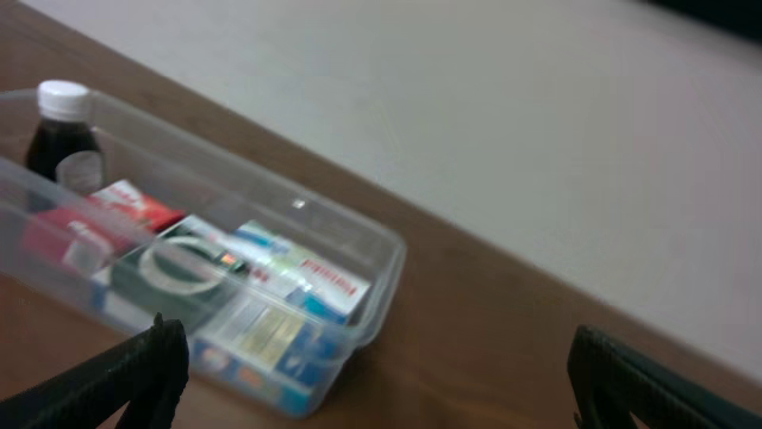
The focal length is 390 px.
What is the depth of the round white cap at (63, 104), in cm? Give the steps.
Real span ~ 3.0 cm
Opposite edges: (63, 81), (63, 120)
Apparent span = 120 - 81 = 39 px
Distance = focal length * real span / apparent span = 390 * 3.0 / 39 = 30.0 cm
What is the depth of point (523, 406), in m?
0.348
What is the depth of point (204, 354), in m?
0.259
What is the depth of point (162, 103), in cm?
59.0
